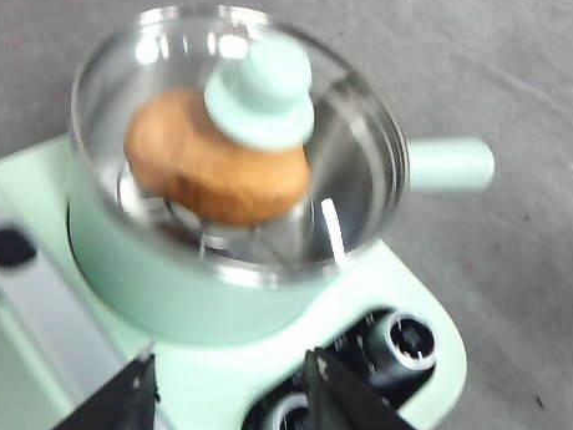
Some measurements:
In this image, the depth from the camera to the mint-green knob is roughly 0.231 metres.
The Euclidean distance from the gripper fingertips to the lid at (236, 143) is 0.155 metres.
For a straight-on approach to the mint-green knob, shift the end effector 0.009 metres to the right and 0.041 metres up.
